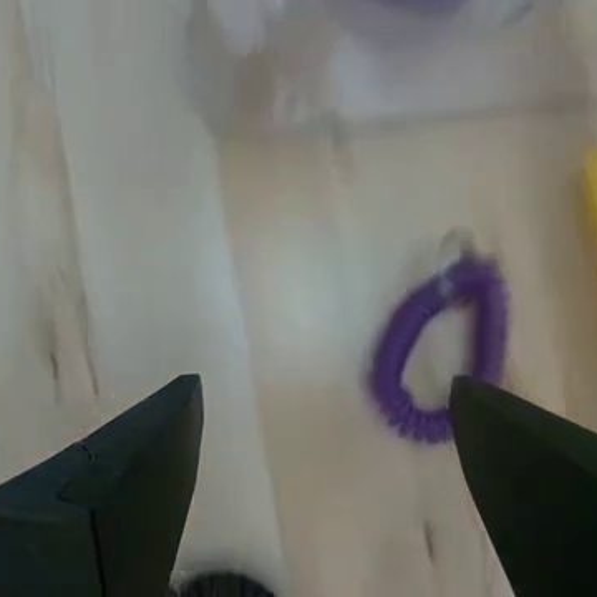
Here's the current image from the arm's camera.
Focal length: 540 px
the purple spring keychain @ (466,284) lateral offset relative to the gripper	Right by 4.9 centimeters.
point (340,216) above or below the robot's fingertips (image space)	Above.
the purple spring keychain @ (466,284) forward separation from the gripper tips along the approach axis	6.5 centimeters.
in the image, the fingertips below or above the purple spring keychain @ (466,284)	Below.
